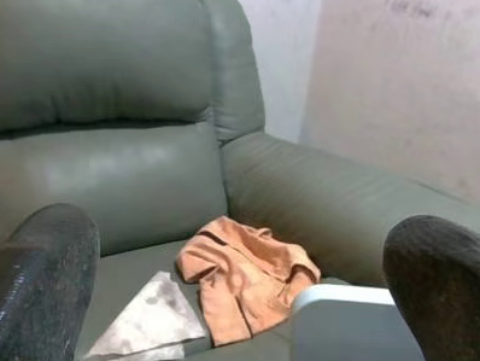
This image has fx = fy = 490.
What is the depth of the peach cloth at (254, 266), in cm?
88.6
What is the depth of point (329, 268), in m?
0.882
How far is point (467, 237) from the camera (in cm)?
8.5
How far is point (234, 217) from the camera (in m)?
1.073
